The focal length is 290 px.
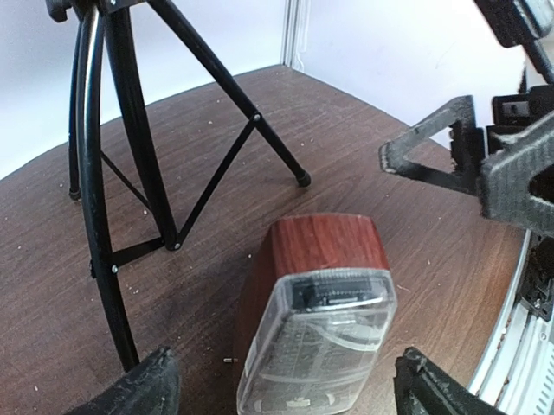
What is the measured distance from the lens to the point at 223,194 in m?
0.378

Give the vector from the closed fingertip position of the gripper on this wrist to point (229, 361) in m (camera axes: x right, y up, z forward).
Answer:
(-0.051, -0.080, 0.148)

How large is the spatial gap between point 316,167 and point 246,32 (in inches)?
17.70

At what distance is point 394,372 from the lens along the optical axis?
0.242 m

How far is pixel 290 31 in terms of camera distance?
69.8cm

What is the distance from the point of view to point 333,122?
530 millimetres

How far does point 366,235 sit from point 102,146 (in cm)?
50.5

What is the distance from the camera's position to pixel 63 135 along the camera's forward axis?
1.465 feet

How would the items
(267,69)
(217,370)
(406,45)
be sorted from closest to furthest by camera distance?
(217,370)
(406,45)
(267,69)

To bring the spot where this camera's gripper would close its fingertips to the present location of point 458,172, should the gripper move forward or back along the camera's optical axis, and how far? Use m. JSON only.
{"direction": "forward", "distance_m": 0.074}

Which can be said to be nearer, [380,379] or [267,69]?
[380,379]

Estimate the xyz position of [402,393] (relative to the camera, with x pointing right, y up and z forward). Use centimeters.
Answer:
(4.2, -6.3, 8.5)

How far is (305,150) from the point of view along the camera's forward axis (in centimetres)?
46.0

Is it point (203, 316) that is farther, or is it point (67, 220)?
point (67, 220)

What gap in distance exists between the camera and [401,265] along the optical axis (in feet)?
1.070

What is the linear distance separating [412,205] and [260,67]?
0.572 meters

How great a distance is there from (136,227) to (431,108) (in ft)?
2.028

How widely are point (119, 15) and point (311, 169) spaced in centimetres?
33.6

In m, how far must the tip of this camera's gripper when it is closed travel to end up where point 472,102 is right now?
0.182

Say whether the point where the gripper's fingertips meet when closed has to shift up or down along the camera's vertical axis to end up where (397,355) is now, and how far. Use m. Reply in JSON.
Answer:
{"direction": "down", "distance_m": 0.086}

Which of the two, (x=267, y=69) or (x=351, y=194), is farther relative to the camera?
(x=267, y=69)

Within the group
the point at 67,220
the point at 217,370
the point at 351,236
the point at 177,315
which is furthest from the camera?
the point at 67,220

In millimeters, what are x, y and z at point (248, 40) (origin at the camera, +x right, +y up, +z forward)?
(-90, 445, 641)

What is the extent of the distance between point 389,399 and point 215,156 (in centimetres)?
39.4

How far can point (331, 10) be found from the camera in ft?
1.977

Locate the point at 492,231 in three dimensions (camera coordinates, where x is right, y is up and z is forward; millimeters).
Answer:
(325, -23, 378)

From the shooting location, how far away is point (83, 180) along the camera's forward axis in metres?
0.125
